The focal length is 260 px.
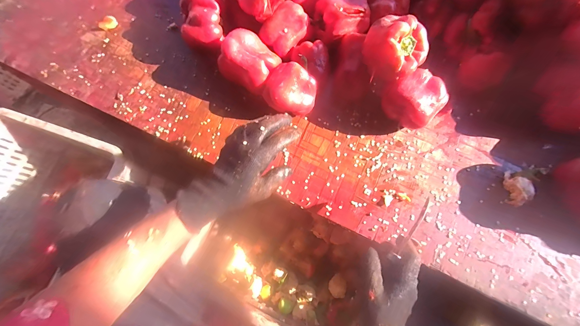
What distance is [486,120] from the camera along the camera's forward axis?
44.9 cm

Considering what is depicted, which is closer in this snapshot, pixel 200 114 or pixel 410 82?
pixel 410 82

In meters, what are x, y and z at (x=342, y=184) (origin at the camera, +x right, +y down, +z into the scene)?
(0.086, 0.035, 0.429)

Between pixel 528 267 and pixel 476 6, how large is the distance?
41.9 centimetres

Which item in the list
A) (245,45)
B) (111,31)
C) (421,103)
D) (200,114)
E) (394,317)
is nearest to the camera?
(394,317)

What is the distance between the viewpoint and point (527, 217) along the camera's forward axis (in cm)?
40.2

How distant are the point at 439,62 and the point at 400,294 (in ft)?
1.35

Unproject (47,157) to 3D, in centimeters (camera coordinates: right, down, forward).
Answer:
(-65.9, -1.6, 71.0)

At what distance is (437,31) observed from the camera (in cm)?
45.9

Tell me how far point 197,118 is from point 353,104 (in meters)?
0.28

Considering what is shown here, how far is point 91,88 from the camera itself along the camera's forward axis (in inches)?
19.78

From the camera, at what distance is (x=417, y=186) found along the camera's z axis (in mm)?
422

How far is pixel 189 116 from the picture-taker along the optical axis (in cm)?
47.9

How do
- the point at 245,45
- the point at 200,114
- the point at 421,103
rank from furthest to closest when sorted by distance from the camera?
the point at 200,114
the point at 245,45
the point at 421,103

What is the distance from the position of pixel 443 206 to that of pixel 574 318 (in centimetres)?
21.6

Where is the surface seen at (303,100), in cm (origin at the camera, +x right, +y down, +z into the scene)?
(2.2, -10.4, 43.3)

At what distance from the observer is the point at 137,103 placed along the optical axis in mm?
489

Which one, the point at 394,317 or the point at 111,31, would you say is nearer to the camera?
the point at 394,317

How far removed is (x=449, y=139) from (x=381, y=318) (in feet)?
1.03

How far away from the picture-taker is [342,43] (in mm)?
447

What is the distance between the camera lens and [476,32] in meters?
0.44

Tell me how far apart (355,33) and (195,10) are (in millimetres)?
272
